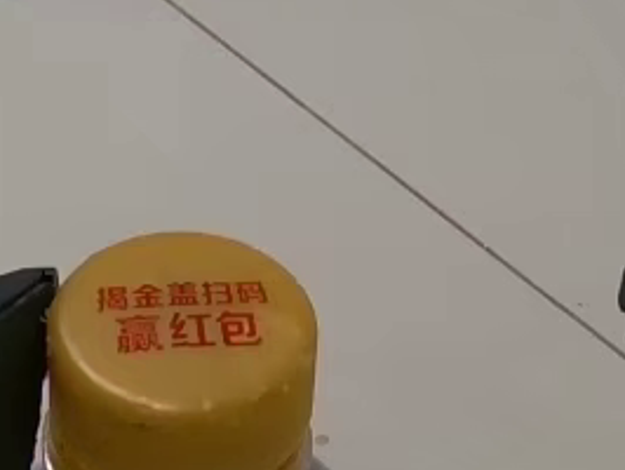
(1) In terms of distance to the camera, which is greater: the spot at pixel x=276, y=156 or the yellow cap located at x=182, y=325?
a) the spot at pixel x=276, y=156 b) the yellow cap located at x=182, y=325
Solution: a
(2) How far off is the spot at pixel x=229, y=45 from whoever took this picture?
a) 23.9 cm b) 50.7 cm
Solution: b
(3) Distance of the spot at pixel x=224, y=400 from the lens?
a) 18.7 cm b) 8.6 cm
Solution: b
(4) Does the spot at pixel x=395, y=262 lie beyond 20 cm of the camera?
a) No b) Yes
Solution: b
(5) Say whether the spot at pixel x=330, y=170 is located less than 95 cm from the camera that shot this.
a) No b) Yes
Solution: b
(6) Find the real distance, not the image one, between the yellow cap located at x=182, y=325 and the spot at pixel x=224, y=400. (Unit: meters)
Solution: 0.010 m
